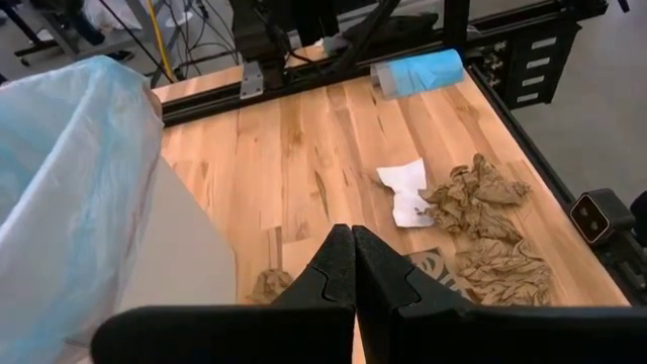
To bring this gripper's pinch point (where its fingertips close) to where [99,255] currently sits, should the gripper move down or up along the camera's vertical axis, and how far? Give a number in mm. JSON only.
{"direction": "down", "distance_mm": 24}

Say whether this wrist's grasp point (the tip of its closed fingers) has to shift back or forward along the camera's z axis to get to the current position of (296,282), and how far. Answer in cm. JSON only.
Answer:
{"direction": "back", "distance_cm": 4.2}

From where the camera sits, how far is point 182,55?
268.6 cm

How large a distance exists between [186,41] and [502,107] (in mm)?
2856

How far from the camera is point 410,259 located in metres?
0.384

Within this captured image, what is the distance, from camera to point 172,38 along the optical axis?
2.641 meters

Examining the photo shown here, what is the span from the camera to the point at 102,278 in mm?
200

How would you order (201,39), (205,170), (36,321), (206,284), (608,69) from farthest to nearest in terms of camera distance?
(201,39)
(608,69)
(205,170)
(206,284)
(36,321)

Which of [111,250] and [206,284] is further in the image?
[206,284]

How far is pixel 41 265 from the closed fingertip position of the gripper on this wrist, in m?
0.171

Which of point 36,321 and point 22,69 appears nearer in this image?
point 36,321

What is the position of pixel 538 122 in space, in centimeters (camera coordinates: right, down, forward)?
(96.3, -28.4, 147.4)

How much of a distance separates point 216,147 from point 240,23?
0.228 meters

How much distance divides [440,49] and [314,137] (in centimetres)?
30.9

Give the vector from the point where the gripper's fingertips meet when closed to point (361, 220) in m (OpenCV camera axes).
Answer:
(0.039, 0.030, 0.347)

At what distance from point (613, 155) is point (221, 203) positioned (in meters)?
1.520

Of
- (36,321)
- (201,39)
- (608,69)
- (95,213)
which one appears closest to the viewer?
(36,321)

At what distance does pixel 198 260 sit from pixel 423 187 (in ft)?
1.005

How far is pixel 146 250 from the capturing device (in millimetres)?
256

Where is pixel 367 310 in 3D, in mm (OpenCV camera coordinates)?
(10, 31, 82)

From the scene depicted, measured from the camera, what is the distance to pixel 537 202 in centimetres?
41.4

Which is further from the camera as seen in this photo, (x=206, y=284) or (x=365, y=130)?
(x=365, y=130)

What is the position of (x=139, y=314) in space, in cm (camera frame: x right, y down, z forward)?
(-2.0, 1.4, 3.4)

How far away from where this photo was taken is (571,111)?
1472 mm

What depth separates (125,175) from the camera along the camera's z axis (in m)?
0.232

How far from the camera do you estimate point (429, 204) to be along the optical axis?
0.441 m

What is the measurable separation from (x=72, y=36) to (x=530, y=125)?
9.862 feet
